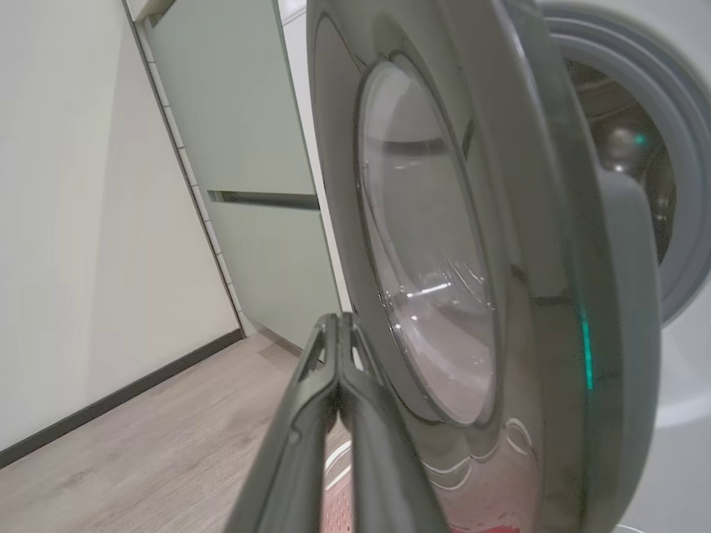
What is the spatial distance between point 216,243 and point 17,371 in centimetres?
61.6

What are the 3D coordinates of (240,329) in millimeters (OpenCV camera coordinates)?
(-403, 223, 1240)

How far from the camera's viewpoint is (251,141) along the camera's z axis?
2.375 ft

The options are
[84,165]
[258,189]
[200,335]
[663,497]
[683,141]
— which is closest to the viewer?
[683,141]

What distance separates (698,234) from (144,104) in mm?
1113

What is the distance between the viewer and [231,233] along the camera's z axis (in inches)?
39.30

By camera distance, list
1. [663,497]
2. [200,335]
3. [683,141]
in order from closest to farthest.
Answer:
[683,141]
[663,497]
[200,335]

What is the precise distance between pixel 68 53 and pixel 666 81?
3.609 ft

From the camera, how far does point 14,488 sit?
29.71 inches

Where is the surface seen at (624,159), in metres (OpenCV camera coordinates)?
(0.206, -0.082, 0.288)

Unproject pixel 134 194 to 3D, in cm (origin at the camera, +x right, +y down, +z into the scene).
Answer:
(-59.3, -19.4, 95.6)

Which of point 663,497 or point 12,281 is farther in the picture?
point 12,281

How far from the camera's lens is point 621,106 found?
277 mm

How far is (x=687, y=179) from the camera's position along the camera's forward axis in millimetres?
271

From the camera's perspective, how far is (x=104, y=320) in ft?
3.148

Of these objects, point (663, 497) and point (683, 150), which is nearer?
point (683, 150)

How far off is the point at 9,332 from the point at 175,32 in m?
0.816

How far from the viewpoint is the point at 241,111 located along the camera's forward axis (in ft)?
2.329

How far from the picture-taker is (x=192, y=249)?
3.559 feet

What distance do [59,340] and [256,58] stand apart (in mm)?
872

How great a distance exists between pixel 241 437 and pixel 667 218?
33.37 inches

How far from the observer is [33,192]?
81.7 cm

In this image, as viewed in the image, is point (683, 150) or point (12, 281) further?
point (12, 281)
